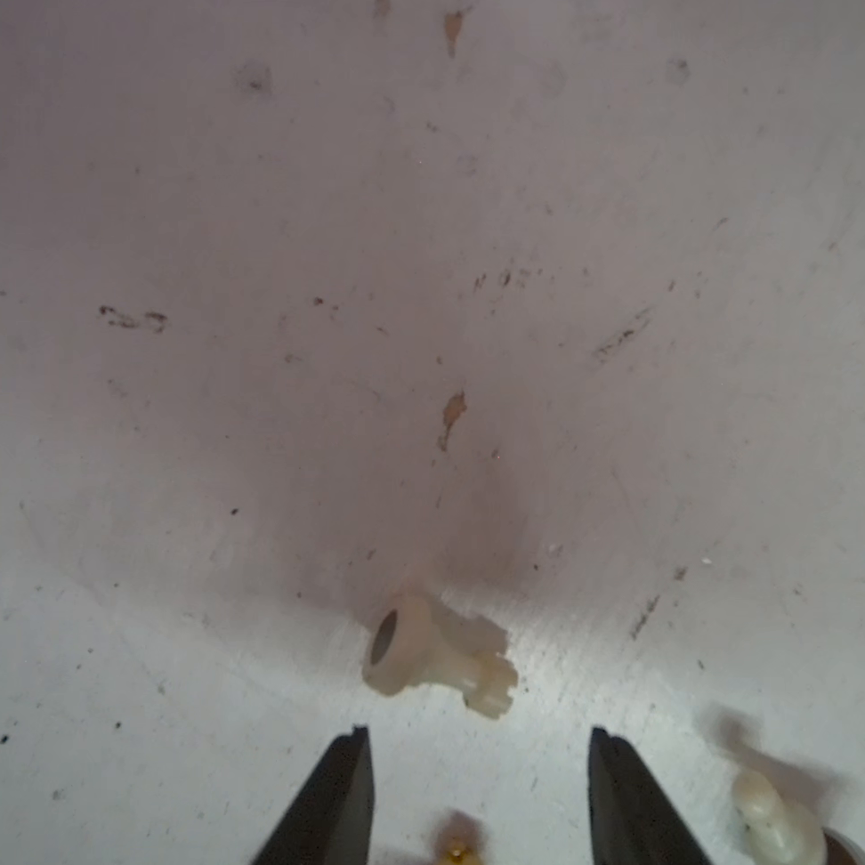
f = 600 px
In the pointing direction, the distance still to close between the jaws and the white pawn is 1.4 cm.
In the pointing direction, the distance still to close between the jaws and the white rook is 2.1 cm.
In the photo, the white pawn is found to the right of the gripper.
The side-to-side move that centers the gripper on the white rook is 0.8 cm to the left.
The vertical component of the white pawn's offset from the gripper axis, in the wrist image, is 3.8 cm down.
